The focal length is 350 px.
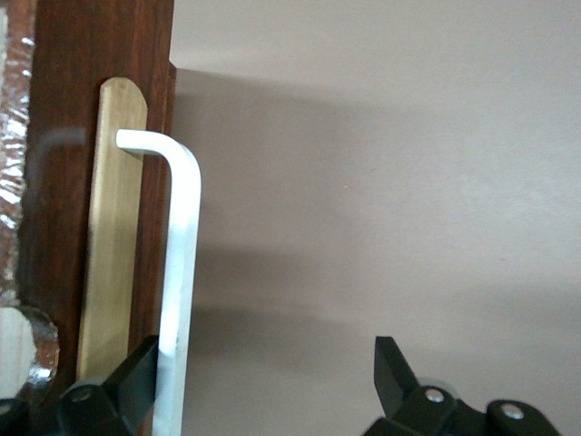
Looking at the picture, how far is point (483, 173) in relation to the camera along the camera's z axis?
0.848 ft

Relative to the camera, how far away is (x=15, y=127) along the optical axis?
0.348ft

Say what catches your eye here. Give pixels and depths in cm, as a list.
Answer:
- handle bar [182,272]: 13.5 cm

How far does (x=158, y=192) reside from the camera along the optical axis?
169mm

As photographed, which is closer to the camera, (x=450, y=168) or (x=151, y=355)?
(x=151, y=355)

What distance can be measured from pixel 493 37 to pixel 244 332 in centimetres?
29.6

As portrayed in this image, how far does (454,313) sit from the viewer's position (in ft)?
0.854

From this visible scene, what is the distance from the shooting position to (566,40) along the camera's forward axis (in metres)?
0.251

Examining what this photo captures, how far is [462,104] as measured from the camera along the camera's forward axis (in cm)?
26.2

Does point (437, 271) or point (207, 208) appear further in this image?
point (207, 208)

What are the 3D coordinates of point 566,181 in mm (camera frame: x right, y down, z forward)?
(196, -29, 250)

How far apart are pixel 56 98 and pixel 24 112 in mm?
13

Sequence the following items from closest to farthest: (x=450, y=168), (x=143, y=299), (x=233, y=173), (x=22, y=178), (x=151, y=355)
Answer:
(x=22, y=178) → (x=151, y=355) → (x=143, y=299) → (x=450, y=168) → (x=233, y=173)

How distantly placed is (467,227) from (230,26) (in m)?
0.247

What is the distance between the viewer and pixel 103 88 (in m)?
0.134

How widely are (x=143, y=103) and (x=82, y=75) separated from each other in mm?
30

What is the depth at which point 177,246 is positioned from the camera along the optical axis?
0.441ft

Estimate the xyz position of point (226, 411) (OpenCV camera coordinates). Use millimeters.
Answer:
(-55, 155, 287)
